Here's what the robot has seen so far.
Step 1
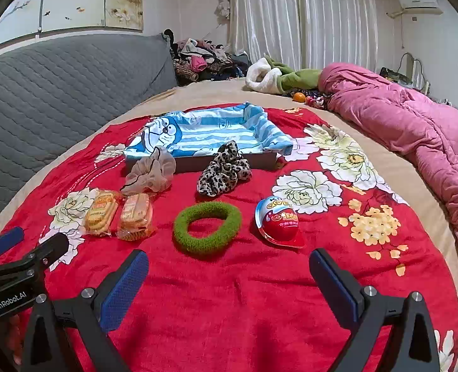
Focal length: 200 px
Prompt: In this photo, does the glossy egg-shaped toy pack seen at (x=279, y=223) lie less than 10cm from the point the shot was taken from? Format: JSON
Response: {"estimate": false}

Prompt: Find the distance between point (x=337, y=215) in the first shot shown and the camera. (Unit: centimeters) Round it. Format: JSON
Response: {"estimate_cm": 23}

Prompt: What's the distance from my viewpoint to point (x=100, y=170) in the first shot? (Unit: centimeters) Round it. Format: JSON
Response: {"estimate_cm": 38}

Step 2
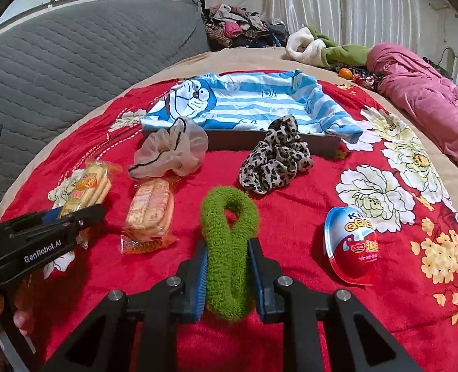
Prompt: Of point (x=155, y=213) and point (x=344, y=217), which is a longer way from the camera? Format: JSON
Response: {"estimate": "point (x=155, y=213)"}

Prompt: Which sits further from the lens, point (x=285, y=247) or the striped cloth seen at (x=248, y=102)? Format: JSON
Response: {"estimate": "striped cloth seen at (x=248, y=102)"}

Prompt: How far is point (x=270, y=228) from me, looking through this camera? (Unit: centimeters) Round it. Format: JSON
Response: {"estimate_cm": 17}

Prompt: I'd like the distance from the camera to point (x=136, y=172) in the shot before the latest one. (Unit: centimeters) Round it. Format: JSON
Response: {"estimate_cm": 31}

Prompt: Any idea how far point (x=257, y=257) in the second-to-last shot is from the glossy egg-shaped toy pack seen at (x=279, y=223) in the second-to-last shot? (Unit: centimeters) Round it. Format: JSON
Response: {"estimate_cm": 4}

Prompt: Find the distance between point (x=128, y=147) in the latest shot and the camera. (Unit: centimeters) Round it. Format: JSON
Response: {"estimate_cm": 31}

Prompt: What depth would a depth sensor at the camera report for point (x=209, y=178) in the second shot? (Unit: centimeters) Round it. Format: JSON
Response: {"estimate_cm": 23}

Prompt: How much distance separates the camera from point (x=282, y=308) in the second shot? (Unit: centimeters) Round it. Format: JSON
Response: {"estimate_cm": 6}

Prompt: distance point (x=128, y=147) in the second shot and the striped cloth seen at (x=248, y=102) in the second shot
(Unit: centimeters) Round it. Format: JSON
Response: {"estimate_cm": 26}

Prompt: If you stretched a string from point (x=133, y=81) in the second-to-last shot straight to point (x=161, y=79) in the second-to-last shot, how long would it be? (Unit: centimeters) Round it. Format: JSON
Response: {"estimate_cm": 40}

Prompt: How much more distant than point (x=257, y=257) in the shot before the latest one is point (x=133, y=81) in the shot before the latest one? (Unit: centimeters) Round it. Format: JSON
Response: {"estimate_cm": 84}

